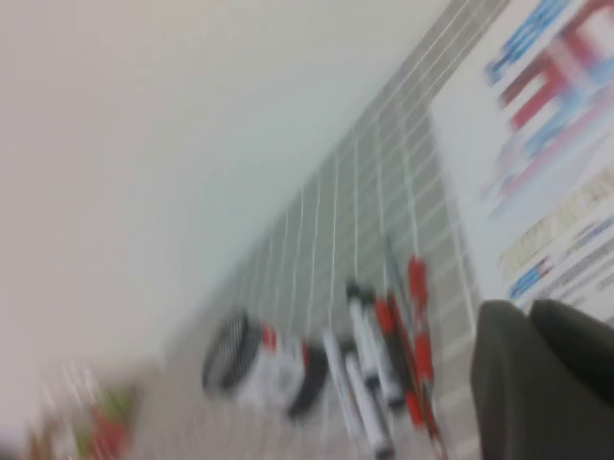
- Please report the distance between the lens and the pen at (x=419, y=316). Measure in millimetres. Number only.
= 406
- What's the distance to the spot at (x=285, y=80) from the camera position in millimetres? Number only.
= 689
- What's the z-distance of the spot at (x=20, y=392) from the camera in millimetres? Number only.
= 1125
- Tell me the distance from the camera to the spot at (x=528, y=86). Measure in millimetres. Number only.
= 351
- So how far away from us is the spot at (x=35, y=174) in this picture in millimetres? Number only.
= 792
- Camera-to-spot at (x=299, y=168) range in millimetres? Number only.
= 767
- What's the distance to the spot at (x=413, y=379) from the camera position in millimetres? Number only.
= 373
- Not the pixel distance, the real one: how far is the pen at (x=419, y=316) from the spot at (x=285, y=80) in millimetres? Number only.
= 385
